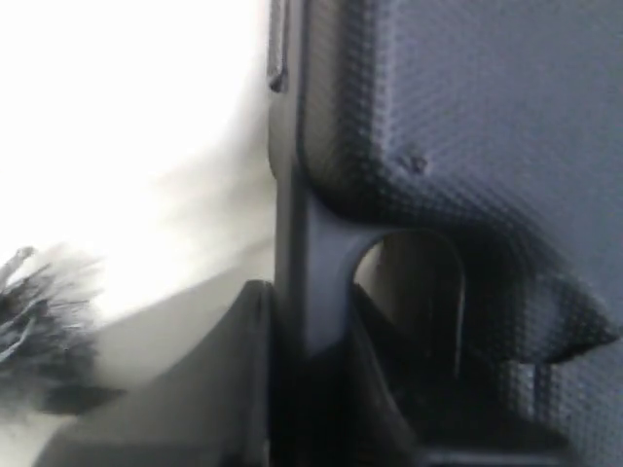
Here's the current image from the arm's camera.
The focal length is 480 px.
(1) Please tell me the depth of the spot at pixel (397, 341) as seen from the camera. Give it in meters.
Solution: 0.086 meters.
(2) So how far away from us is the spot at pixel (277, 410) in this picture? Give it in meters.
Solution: 0.093 meters.
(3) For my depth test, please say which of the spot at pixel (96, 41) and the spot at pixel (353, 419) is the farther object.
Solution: The spot at pixel (96, 41).
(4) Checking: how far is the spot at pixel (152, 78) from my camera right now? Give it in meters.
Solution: 0.132 meters.
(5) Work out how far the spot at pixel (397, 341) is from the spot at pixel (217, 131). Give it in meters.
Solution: 0.081 meters.
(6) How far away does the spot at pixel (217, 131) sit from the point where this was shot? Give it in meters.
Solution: 0.138 meters.
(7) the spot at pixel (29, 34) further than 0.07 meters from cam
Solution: Yes.
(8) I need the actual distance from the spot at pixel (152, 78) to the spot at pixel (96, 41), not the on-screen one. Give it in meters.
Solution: 0.016 meters.
